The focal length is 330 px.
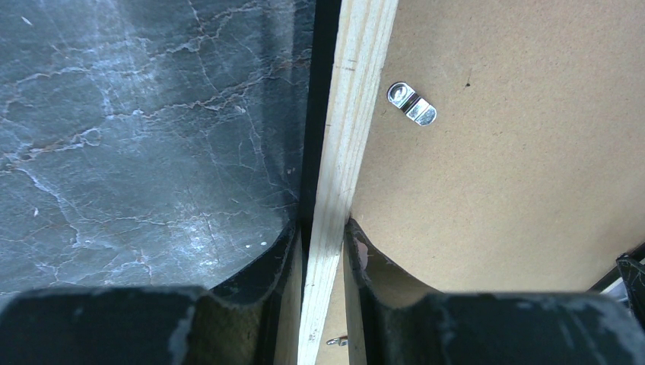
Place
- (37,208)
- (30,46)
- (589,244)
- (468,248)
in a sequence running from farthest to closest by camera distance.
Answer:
(589,244), (468,248), (37,208), (30,46)

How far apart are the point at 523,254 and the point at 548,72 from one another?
0.15 m

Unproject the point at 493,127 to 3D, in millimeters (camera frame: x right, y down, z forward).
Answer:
(72, -24, 142)

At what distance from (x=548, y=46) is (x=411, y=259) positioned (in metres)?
0.12

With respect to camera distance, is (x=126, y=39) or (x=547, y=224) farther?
(x=547, y=224)

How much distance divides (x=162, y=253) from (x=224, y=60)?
9.0 cm

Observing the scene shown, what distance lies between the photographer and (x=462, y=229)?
18.8cm

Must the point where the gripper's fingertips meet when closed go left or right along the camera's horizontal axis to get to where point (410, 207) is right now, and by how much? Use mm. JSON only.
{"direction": "right", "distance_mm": 43}

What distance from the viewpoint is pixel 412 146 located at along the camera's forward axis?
13.8 centimetres

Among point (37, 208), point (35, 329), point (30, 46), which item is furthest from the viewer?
point (37, 208)

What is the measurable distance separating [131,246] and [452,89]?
0.14m

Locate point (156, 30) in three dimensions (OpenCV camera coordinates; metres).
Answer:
(-0.045, -0.040, 0.086)

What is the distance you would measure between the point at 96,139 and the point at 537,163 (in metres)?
0.19

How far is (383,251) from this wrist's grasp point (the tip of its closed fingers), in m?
0.05

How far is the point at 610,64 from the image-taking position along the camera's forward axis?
13.7 cm

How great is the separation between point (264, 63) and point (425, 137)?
0.07 m

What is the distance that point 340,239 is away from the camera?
0.14 m

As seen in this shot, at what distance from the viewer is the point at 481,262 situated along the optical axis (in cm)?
22.2

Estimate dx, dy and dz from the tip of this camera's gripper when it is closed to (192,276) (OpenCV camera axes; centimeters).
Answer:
(-6.3, 2.6, 0.9)

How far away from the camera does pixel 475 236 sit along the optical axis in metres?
0.20

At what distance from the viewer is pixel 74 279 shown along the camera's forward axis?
0.450 feet

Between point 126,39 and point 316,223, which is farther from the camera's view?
point 316,223

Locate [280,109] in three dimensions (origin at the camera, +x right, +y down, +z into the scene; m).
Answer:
(-0.016, -0.025, 0.112)

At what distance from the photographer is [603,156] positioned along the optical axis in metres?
0.18

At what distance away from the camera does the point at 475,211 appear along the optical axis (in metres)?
0.18

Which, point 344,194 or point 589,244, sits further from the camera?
point 589,244

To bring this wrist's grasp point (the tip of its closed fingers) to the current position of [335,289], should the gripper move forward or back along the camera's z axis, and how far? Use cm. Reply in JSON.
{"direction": "forward", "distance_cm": 4.4}
